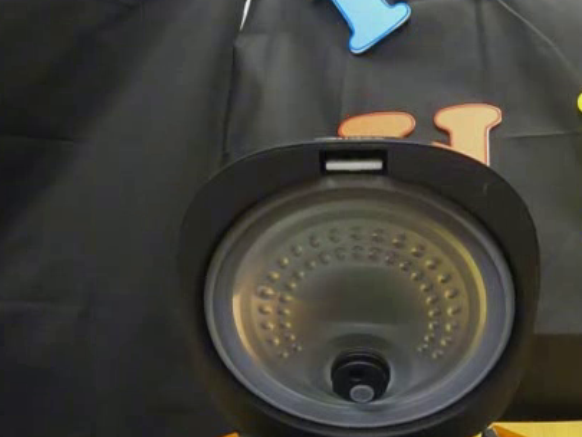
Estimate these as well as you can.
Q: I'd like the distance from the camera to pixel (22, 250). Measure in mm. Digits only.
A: 721
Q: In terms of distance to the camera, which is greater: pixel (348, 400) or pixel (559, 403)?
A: pixel (559, 403)
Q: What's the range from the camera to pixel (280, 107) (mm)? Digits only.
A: 959
